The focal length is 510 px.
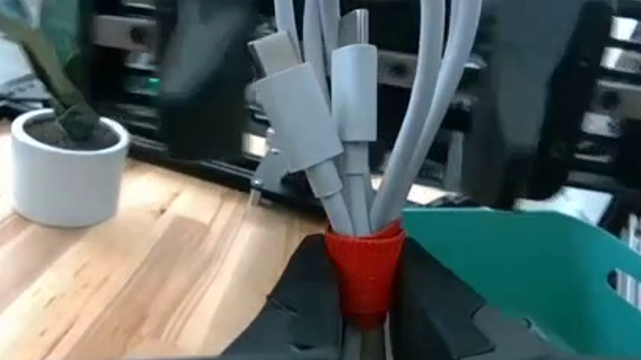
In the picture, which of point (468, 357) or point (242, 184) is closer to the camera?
point (468, 357)

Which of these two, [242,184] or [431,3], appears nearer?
[431,3]

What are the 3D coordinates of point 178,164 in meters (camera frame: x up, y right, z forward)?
(0.019, -0.174, 0.625)

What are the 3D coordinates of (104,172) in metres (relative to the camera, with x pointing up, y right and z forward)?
(0.007, -0.194, 0.460)

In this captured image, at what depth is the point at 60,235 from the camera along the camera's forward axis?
450 millimetres

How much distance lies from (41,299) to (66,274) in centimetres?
3.3

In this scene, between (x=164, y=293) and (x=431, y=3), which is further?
(x=164, y=293)

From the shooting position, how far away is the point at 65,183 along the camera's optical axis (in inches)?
17.44

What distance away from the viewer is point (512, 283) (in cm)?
47.7

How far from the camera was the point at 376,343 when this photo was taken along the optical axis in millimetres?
93

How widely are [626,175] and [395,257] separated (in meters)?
0.096

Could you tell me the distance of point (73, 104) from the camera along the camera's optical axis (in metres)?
0.432

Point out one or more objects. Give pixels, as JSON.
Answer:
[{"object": "white cable", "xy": [357, 47]}]

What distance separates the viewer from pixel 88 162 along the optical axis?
0.445 meters

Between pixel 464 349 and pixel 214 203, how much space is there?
0.525 m

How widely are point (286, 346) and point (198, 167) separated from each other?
0.567m

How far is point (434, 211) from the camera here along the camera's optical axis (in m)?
0.421

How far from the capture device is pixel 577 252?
482mm
